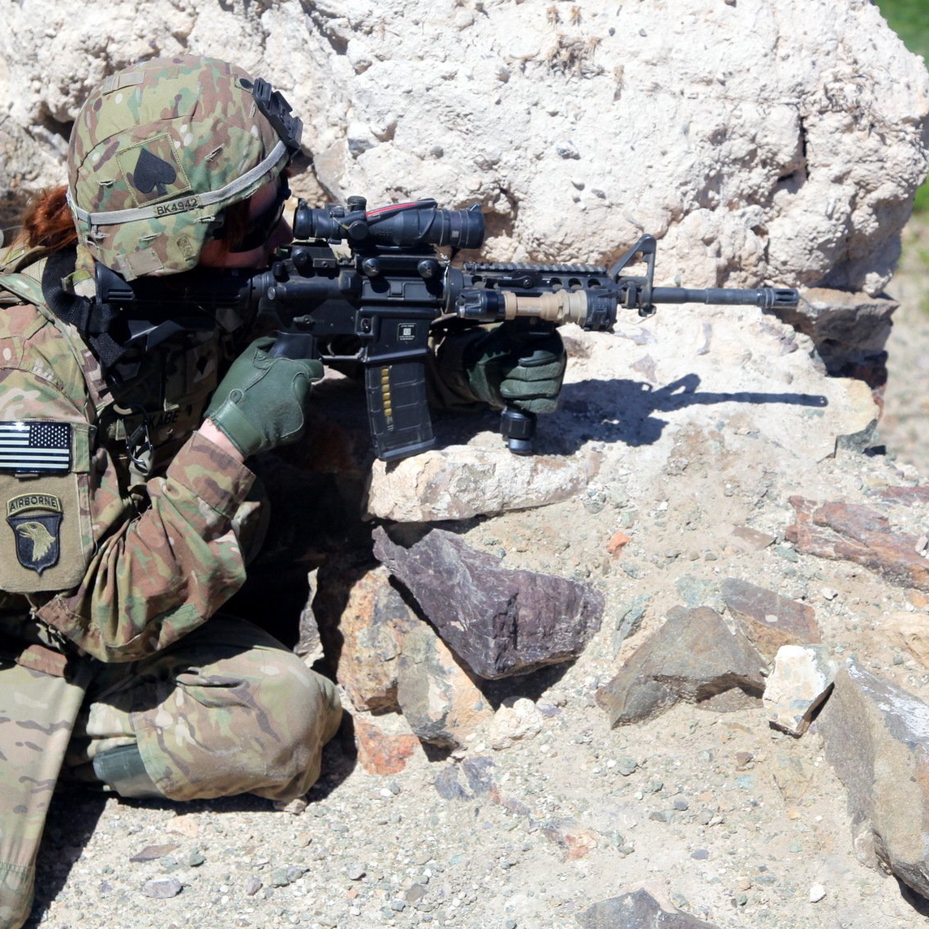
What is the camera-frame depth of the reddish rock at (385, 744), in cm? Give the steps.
Opposite edges: (355, 743), (419, 743)
True size parallel to the image plane ≈ 20.2 cm
Size in pixels = 419 − 355 = 64 px
Focal length ≈ 1200 px
Depth = focal length × true size / size in pixels = 1200 × 20.2 / 64 = 378.8 cm
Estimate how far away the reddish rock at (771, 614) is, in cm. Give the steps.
Opposite edges: (722, 595), (820, 633)
True size parallel to the image plane ≈ 29.1 cm
Size in pixels = √((820 − 722)² + (633 − 595)²) = 105 px
Depth = focal length × true size / size in pixels = 1200 × 29.1 / 105 = 332.6 cm
